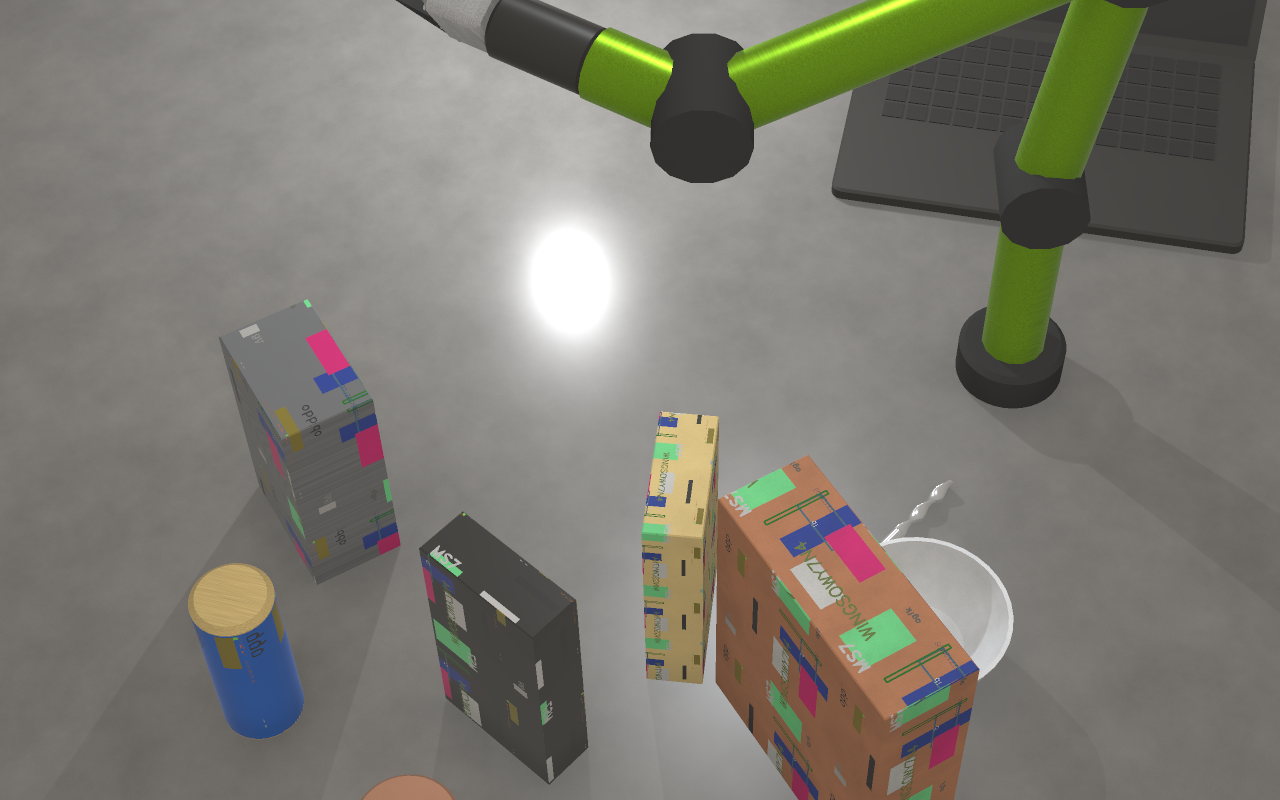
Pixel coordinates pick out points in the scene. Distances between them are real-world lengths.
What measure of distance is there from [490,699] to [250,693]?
15.1 centimetres

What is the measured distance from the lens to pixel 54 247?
1.67 m

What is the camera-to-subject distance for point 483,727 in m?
1.40

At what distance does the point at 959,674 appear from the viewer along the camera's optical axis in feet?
3.86

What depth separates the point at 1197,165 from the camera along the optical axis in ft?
5.53

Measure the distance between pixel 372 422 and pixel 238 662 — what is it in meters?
0.17

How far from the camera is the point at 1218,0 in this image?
68.87 inches

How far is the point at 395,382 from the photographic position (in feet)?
5.19

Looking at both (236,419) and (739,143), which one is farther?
(236,419)

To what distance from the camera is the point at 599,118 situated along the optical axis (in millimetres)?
1749

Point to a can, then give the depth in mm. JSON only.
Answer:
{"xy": [246, 650], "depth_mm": 1310}

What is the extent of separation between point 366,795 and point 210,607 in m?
0.17

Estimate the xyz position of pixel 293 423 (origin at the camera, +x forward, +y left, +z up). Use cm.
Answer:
(135.0, 21.8, -1.5)

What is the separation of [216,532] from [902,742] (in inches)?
21.56

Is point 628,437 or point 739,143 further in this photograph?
point 628,437

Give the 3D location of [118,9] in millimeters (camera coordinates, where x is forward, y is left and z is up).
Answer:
(1844, 449, 336)

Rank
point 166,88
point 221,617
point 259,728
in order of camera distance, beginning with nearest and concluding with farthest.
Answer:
point 221,617
point 259,728
point 166,88

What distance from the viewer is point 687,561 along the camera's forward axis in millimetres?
1304
